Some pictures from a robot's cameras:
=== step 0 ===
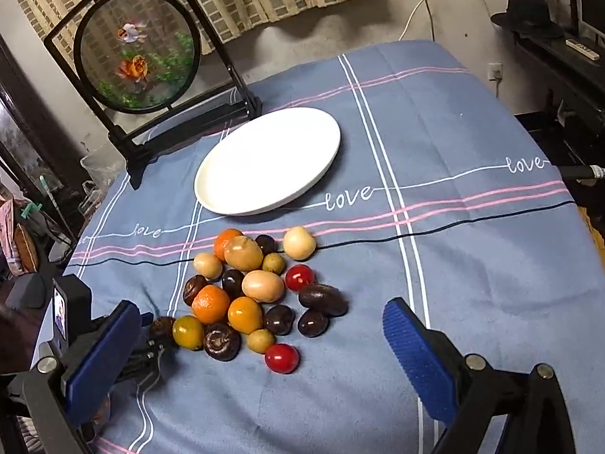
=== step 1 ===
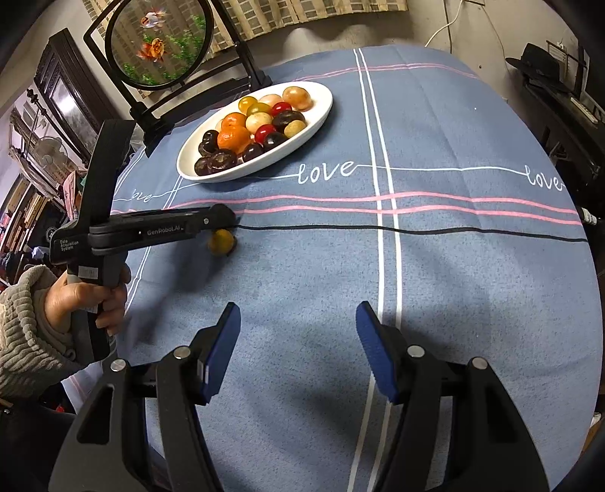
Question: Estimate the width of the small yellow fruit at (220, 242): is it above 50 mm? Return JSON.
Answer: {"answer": false}

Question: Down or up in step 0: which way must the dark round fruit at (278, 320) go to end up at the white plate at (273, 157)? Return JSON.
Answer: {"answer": "up"}

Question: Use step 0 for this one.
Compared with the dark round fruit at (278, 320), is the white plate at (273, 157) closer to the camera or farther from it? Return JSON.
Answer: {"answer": "farther"}

